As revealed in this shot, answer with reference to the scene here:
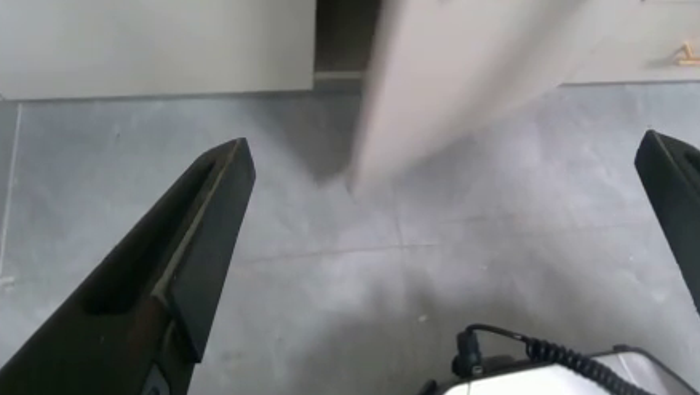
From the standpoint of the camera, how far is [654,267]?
2.710 feet

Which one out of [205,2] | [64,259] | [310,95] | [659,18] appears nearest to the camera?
[205,2]

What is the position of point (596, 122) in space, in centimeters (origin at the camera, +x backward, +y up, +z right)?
(-90.6, 13.8, 45.8)

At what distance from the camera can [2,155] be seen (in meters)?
0.768

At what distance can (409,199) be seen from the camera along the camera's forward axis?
0.833m

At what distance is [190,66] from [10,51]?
19.4 cm

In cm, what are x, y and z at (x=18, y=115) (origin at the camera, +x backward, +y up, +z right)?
(-80.8, 12.2, -48.9)

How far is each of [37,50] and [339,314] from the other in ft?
1.668

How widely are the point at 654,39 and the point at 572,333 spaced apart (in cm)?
46.9

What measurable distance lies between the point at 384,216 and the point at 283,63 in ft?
0.933

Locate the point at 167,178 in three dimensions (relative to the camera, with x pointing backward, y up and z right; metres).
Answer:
(-0.825, 0.029, -0.279)

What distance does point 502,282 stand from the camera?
79.9 cm

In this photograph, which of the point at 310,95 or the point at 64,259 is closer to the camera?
the point at 64,259

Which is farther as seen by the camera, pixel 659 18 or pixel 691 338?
pixel 691 338

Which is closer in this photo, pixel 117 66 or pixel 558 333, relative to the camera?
pixel 117 66

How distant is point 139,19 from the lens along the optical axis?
0.584 meters

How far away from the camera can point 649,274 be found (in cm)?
82.3

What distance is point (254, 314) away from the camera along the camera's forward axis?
76.8 cm

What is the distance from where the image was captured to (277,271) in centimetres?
78.8

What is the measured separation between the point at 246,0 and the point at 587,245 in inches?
25.45

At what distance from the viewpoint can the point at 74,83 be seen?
27.58 inches

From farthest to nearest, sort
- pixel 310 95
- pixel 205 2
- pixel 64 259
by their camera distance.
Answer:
pixel 310 95 → pixel 64 259 → pixel 205 2

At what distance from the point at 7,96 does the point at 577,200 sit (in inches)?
33.96
